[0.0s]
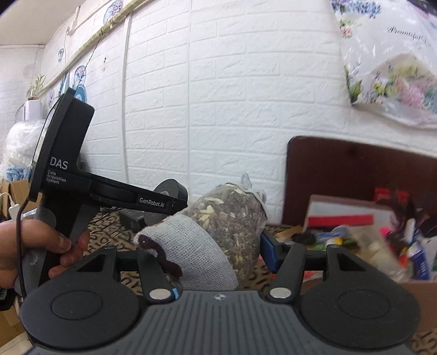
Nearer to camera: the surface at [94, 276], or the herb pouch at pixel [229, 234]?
The surface at [94, 276]

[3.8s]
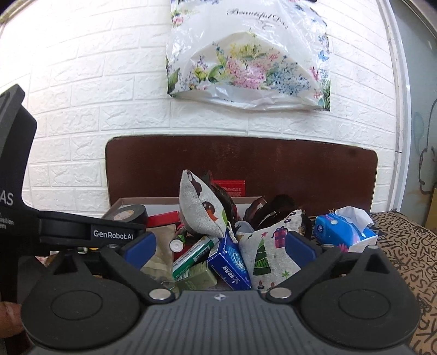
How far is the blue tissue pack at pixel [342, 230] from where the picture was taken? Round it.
34 centimeters

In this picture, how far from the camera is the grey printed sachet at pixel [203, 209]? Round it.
20 centimeters

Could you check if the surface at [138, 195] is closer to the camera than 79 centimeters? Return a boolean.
True

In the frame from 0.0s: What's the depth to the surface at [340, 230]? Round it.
26 centimeters

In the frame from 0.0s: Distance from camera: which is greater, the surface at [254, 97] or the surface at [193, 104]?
The surface at [193, 104]

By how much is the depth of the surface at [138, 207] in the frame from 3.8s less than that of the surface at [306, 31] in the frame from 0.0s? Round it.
8 centimeters

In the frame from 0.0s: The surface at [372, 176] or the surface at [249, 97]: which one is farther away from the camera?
The surface at [249, 97]

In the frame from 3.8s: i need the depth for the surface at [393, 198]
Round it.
61 centimeters

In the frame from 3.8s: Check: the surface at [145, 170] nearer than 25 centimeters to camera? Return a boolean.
False

